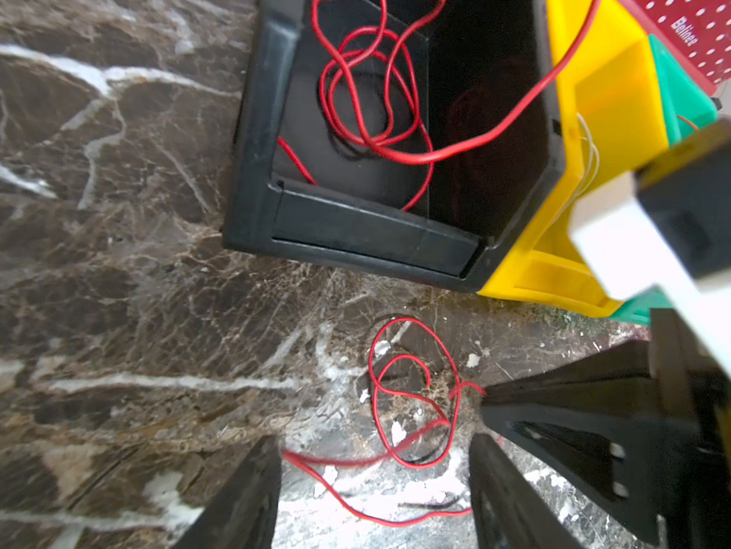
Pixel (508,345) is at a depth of 20.8 centimeters.
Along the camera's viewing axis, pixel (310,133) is 16.3 centimeters out.
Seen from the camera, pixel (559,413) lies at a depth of 14.0 centimeters.
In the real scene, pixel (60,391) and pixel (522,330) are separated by 23.2 centimeters, point to point.
